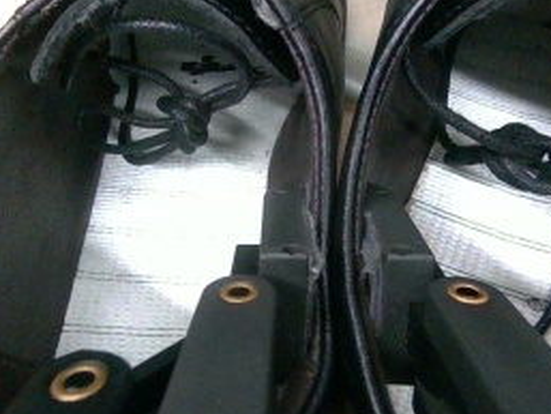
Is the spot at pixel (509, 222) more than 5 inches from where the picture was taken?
Yep.

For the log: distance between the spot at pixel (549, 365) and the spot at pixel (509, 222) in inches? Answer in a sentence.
The distance is about 6.1 inches.

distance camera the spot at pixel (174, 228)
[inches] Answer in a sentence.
The spot at pixel (174, 228) sits about 8.4 inches away.

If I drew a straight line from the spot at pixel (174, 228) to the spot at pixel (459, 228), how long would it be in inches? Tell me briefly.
Estimated: 4.9 inches.

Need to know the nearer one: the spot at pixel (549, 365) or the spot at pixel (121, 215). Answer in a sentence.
The nearer one is the spot at pixel (549, 365).

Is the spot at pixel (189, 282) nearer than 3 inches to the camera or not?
Nope.

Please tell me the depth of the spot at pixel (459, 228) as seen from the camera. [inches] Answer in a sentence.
The spot at pixel (459, 228) sits about 7.8 inches away.

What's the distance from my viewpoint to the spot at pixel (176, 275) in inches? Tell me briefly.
Around 8.1 inches.

